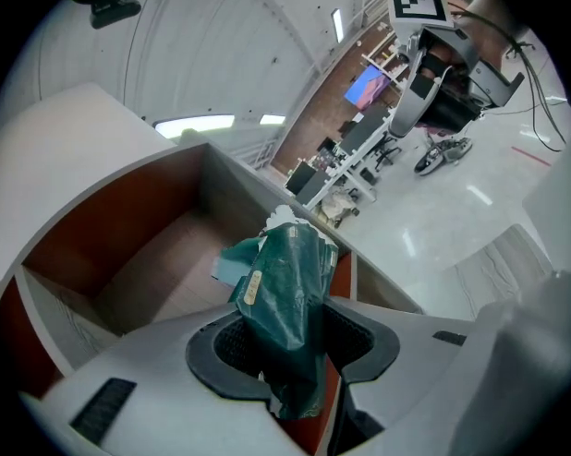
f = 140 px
Camera distance of pixel (270, 139)?
From the lens, pixel (270, 139) is about 13.0 ft away.
What depth does the camera see the compartment floor at (166, 262) at?
From the viewpoint of this photo, the compartment floor at (166, 262) is 0.6 ft away.
What's the depth to pixel (215, 176)?
Along the camera's viewing axis, pixel (215, 176) is 0.7 ft out.
What's the depth to the pack at (285, 299)?
From where the picture was taken, the pack at (285, 299) is about 0.3 ft away.
